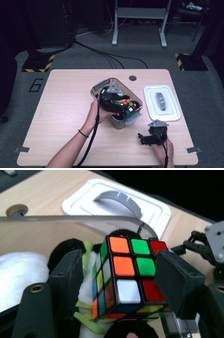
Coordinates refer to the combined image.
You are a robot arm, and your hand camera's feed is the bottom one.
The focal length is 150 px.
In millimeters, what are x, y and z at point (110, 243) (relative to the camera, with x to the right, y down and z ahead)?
(-2, -8, 126)

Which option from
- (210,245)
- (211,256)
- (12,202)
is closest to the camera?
(210,245)

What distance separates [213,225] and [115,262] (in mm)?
157

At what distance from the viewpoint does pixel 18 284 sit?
13.3 centimetres

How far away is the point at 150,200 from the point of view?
1.305 feet

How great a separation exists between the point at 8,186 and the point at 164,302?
176.2 centimetres

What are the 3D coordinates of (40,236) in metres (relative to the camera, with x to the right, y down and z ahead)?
(-0.087, -0.021, 0.180)

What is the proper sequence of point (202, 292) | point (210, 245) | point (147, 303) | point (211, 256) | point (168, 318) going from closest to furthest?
point (202, 292) → point (147, 303) → point (168, 318) → point (210, 245) → point (211, 256)

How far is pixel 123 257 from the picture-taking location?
12.2cm

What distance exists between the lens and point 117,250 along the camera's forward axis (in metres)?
0.124

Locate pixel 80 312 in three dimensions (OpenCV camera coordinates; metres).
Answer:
(-0.027, 0.050, 0.128)

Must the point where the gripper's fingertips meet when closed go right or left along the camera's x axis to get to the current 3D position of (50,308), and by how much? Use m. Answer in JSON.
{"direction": "left", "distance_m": 0.028}

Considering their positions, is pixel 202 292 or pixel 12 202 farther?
pixel 12 202

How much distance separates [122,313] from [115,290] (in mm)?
23

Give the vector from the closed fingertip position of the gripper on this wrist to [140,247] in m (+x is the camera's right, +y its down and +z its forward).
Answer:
(0.020, -0.013, 0.022)

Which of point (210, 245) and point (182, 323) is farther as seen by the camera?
point (210, 245)

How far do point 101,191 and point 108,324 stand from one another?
35.9 cm

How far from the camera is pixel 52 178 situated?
16.98 inches

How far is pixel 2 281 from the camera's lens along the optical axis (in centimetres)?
12.9

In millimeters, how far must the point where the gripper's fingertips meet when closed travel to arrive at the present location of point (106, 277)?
16

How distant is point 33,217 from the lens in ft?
0.553

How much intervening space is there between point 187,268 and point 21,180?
181.0 centimetres

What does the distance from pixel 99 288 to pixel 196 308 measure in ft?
0.246

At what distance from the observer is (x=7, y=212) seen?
349 mm

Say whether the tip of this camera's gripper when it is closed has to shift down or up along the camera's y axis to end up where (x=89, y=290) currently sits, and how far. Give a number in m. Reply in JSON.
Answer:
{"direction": "down", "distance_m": 0.028}

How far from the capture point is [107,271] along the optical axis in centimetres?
11.8

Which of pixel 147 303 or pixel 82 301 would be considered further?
pixel 82 301
